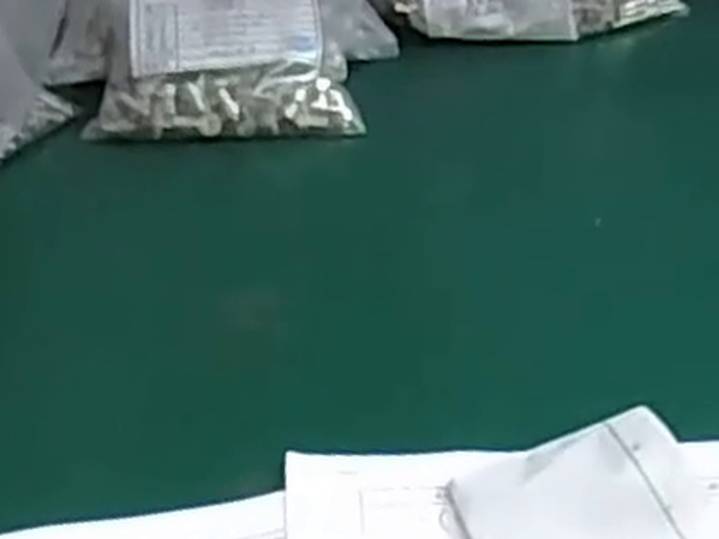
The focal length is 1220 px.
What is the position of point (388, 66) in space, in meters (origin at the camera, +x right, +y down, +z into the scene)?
(0.015, -0.108, 0.664)

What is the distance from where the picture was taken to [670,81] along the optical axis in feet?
2.29

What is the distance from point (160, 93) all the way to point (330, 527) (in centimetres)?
28.6

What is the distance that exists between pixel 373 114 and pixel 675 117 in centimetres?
17.3

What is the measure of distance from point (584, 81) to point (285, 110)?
0.18 metres

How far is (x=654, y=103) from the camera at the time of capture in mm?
697

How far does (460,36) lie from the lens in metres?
0.68

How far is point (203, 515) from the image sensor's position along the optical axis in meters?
0.42

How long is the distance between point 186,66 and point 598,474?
32.0 centimetres

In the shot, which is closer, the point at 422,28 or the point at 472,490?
the point at 472,490

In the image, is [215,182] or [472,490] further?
[215,182]

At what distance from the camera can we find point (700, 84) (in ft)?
2.29

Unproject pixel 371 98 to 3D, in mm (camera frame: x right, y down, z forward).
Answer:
(6, -90, 656)

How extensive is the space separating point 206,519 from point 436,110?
1.027 feet

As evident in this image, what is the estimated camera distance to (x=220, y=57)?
622mm

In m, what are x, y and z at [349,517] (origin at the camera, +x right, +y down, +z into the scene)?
(-0.004, 0.086, 0.421)

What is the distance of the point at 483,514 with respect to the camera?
414 mm

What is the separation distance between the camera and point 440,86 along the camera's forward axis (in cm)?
67.1

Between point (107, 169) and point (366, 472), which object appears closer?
point (366, 472)

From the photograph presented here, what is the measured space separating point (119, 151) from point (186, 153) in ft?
0.11

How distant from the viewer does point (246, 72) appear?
0.62 m
